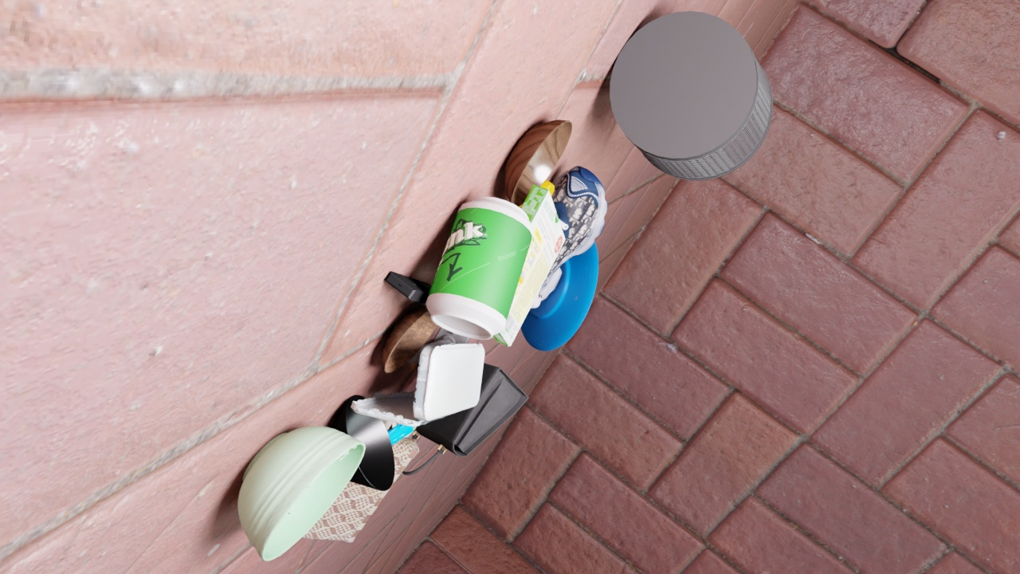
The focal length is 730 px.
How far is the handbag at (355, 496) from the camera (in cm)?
102.9
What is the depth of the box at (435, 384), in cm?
95.8
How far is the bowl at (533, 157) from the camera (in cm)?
86.5
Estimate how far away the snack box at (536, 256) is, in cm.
90.6
